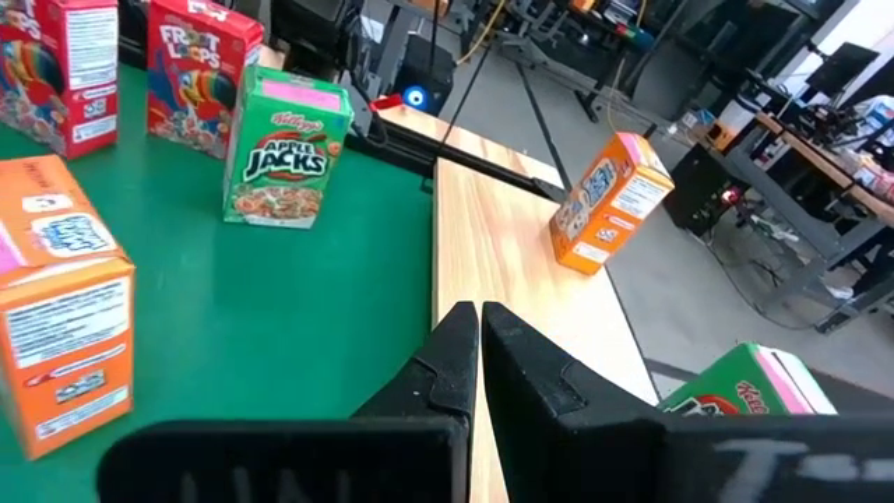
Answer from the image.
Q1. Right or left: which direction should I push the red box near (x=206, y=37) to close its gap with the photo's centre line?
A1. right

Q2. A card covers exactly one half of the image, left or right. Which half must it be if the part of the red box near (x=206, y=37) is showing?
A2. right

